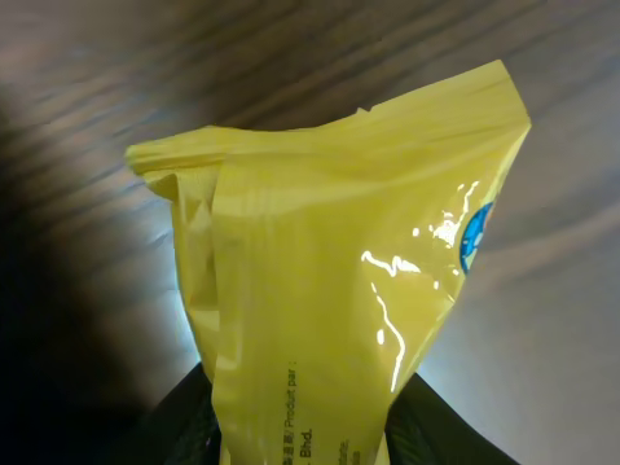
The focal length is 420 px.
the depth at the surface at (106,166)?
[A] 11.7 centimetres [B] 25.3 centimetres
-> [A]
The surface at (130,345) vs the surface at (280,346): is the first one farther from the camera?
[A] Yes [B] No
-> [A]
From this vantage point, how far off is the yellow packet at pixel (337,285)?
[A] 6.9 centimetres [B] 4.6 centimetres
-> [A]
For the surface at (545,298) and the surface at (150,22), which is farther from the camera?
[A] the surface at (150,22) [B] the surface at (545,298)
-> [B]
Of the surface at (260,377) and the surface at (484,372), which is a longer way from the camera?
[A] the surface at (484,372) [B] the surface at (260,377)
-> [A]
How far off is the yellow packet at pixel (337,285) from the surface at (130,345)?
[A] 10.0 centimetres [B] 21.5 centimetres
-> [A]
